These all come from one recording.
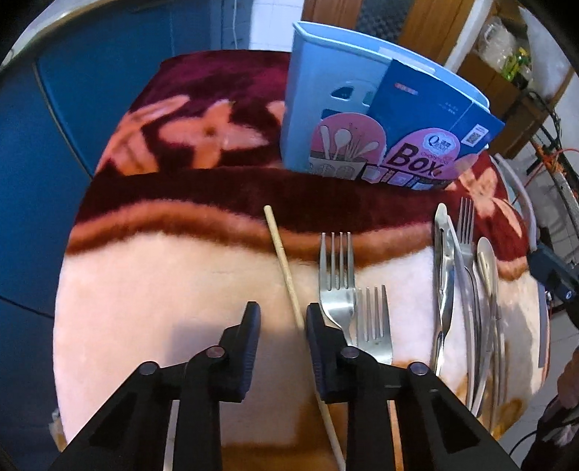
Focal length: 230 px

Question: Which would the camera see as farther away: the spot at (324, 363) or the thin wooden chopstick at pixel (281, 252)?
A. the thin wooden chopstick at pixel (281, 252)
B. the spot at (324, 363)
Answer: A

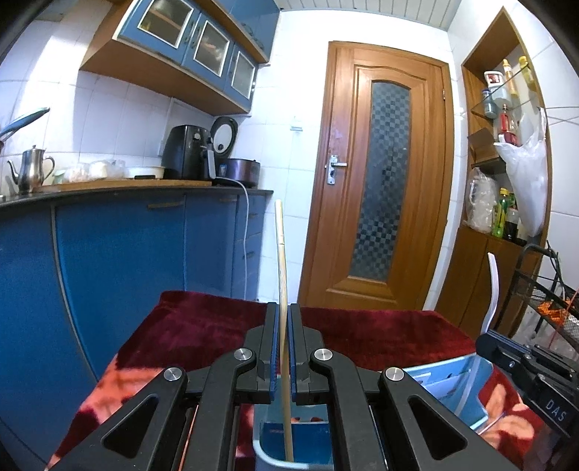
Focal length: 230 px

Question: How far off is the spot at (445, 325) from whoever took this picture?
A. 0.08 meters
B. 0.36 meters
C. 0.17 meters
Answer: B

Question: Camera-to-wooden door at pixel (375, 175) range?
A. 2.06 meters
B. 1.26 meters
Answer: B

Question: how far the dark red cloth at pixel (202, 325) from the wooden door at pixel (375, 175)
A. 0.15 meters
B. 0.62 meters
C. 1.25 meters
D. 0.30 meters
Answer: C

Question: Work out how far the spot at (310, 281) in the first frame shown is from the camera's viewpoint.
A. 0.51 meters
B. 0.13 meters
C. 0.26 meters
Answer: B

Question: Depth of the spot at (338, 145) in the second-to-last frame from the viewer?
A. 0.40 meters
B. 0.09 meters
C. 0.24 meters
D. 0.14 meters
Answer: D

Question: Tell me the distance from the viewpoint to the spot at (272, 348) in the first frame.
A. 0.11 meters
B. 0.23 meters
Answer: A

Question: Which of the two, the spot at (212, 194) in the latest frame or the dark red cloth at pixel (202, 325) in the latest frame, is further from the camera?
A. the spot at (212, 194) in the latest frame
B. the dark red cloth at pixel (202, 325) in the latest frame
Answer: A

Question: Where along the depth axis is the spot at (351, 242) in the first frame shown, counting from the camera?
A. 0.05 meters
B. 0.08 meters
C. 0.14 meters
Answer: C

